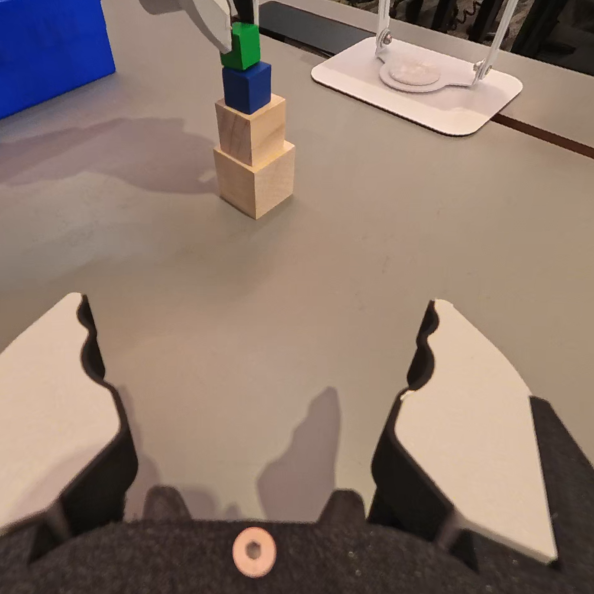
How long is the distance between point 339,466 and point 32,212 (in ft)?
1.15

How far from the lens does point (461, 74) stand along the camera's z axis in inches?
19.12

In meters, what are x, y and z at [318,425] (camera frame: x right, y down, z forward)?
(0.012, 0.082, 0.221)

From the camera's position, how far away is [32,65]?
1.280 feet

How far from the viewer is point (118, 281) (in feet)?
0.90

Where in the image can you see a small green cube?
[244,46]

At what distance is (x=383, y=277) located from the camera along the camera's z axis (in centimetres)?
29.4

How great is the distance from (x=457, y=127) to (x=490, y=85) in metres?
0.11

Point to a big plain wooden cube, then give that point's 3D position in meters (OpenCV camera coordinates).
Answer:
(255, 183), at (-0.037, -0.094, 0.292)

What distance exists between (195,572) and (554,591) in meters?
0.05

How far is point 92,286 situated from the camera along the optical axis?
269mm

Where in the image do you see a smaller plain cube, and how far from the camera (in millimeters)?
(250, 129), 260 millimeters

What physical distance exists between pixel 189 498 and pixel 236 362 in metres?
0.09

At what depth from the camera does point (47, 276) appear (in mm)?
271

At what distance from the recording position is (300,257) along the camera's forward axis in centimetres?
30.1

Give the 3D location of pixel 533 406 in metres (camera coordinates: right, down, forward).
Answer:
(0.052, 0.025, 0.084)

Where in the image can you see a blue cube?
(246, 86)

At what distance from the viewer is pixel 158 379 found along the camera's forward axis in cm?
22.9

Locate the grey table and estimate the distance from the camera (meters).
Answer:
[381,255], 0.308 meters
